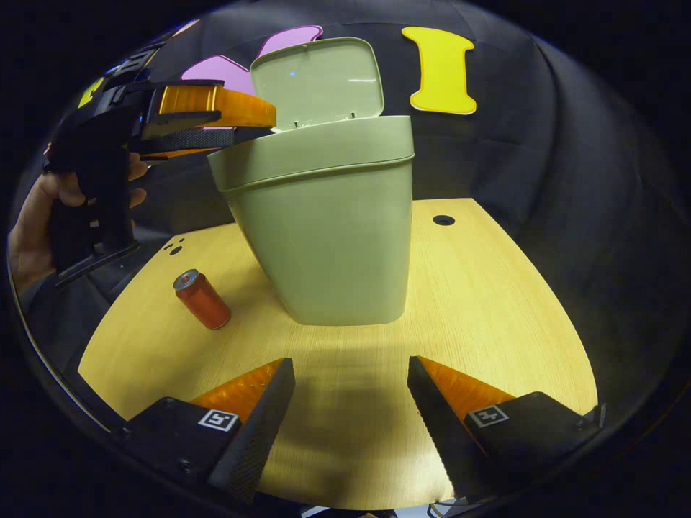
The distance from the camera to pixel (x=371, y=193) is 19.2 cm.
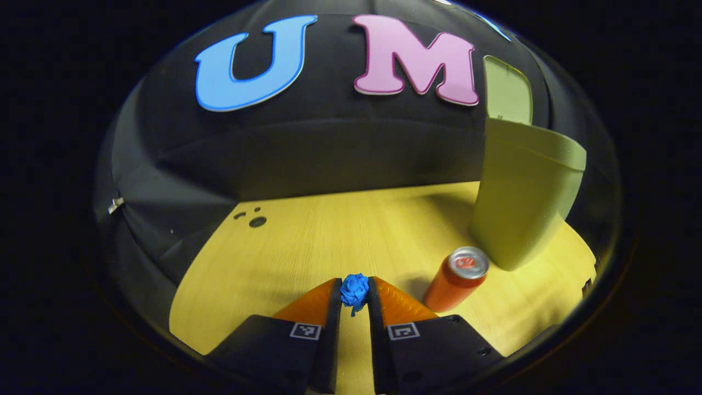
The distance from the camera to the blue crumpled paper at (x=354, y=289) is 11.8 cm.
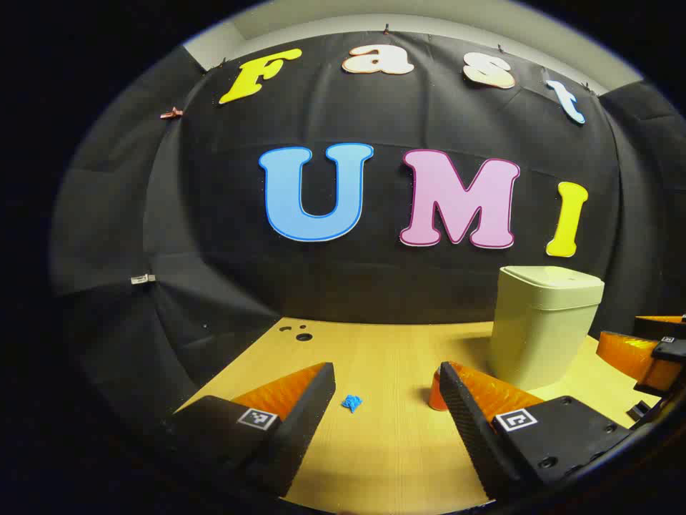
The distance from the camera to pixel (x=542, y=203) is 50.1 cm.
